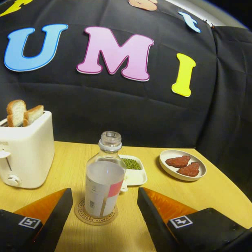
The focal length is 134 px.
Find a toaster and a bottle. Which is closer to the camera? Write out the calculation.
Toaster: at (22, 153), depth ≈ 21.9 cm
Bottle: at (104, 180), depth ≈ 16.9 cm
Compare the depths: 16.9 < 21.9
Answer: bottle
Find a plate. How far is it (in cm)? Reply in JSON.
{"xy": [183, 165], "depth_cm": 44.3}
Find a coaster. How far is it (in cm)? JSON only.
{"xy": [95, 217], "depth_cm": 21.8}
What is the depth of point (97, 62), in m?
0.512
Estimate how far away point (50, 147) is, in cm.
37.6
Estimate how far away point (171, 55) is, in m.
0.559
